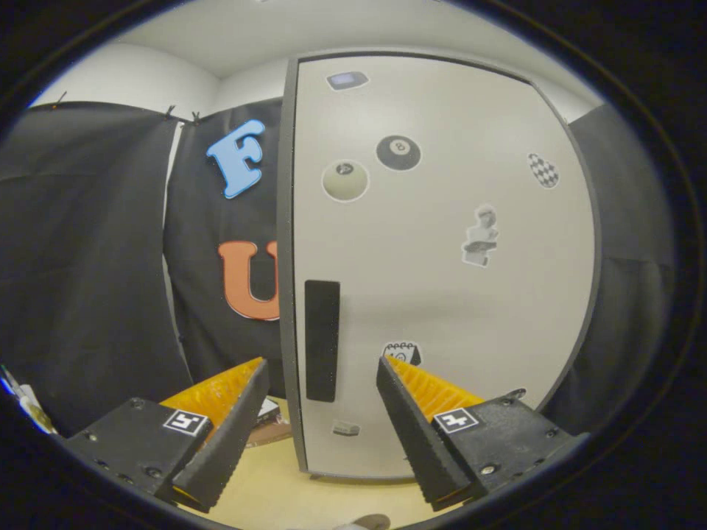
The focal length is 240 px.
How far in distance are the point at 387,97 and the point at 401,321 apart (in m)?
0.29

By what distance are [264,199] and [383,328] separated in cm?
73.0

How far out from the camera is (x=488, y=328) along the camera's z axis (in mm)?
215

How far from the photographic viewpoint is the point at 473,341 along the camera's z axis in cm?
21.9

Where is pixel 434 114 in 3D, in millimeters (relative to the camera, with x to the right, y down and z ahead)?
(102, -194, 204)

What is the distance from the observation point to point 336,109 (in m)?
0.22

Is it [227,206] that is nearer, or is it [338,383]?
[338,383]

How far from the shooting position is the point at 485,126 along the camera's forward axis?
19.4 centimetres

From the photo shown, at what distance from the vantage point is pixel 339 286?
0.23 metres

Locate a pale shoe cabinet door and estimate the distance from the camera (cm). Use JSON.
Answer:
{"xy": [441, 294], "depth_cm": 22.2}

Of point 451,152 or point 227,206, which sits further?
point 227,206

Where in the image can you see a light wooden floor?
(286, 493)

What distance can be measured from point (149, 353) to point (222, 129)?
1156 millimetres

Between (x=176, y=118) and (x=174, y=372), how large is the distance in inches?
55.45

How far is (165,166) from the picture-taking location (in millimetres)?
710

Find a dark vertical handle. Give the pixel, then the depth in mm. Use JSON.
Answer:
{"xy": [322, 340], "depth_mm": 240}

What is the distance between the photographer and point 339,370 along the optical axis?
0.24m

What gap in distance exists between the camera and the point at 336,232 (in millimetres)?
232

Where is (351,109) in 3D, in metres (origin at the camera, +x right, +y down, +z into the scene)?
(0.007, -0.206, 0.216)

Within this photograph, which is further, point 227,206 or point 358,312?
point 227,206
